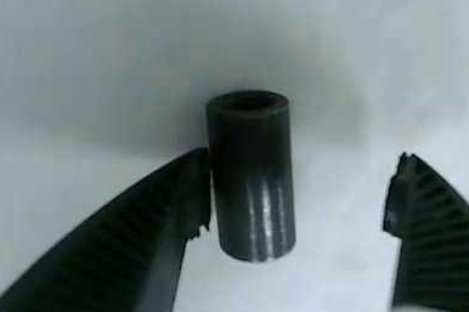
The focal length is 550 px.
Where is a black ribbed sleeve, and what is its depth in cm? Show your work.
Position in the image: (252, 175)
Endpoints: (246, 90), (255, 262)
Size in pixels = sqrt((255 - 246)^2 + (262 - 90)^2) = 172 px
Physical size ≈ 4.0 cm
Distance from the camera = focal length * physical size / size in pixels = 550 * 4.0 / 172 = 12.8 cm
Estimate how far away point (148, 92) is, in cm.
13.0
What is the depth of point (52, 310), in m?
0.085
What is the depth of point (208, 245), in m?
0.144
